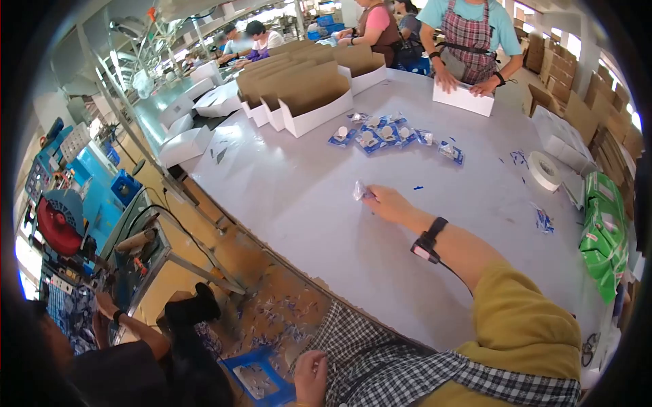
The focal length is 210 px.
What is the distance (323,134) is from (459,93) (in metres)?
0.620

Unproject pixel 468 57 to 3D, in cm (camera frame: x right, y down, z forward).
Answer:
(64.7, -70.4, 65.2)

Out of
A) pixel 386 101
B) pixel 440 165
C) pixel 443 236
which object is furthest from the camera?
pixel 386 101

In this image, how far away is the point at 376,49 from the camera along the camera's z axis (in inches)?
47.02

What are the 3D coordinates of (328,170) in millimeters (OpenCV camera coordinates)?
(-16, -105, 646)

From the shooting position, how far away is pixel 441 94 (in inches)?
28.22

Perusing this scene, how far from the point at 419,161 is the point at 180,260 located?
0.963 metres

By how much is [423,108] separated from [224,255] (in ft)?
4.818

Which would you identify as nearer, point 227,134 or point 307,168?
point 307,168

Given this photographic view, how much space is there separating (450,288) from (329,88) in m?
0.794

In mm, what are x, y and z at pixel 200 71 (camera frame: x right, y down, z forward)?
(-1064, -1062, 1152)

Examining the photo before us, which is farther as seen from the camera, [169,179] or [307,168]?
[169,179]

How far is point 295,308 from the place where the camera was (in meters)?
1.067

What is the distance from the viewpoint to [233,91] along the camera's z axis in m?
0.987

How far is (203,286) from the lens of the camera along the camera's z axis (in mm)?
1032

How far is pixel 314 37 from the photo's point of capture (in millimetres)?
4026

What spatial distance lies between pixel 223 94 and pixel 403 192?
114.2 cm

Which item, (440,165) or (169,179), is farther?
(169,179)

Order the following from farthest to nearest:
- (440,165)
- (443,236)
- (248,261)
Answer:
(248,261) > (440,165) > (443,236)

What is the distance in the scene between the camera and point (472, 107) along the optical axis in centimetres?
68.6

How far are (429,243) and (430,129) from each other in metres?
0.487

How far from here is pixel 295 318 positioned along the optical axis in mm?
1038

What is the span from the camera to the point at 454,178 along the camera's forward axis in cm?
54.5
